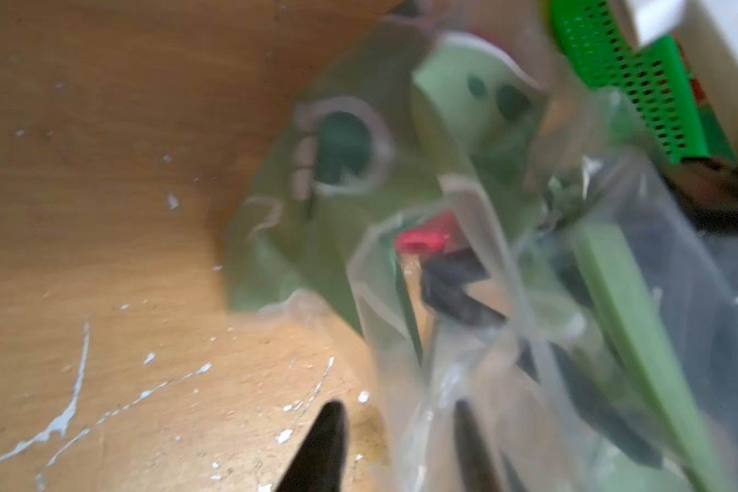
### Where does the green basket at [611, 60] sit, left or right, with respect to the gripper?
right

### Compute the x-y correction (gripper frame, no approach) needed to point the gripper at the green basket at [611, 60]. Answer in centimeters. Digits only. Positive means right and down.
(19.0, -5.0)

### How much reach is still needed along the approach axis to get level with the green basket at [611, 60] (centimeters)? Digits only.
27.6

